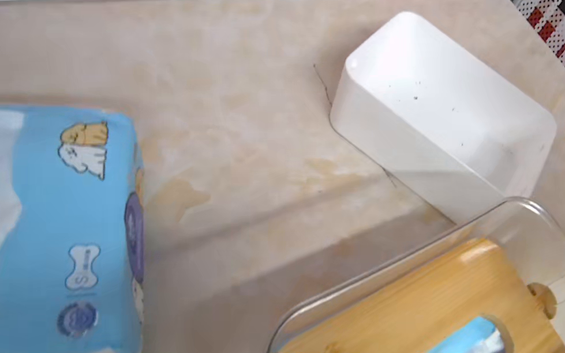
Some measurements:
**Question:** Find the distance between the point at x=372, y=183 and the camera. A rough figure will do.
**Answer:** 33cm

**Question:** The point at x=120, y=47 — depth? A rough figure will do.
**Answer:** 37cm

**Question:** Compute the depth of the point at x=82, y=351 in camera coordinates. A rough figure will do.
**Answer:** 19cm

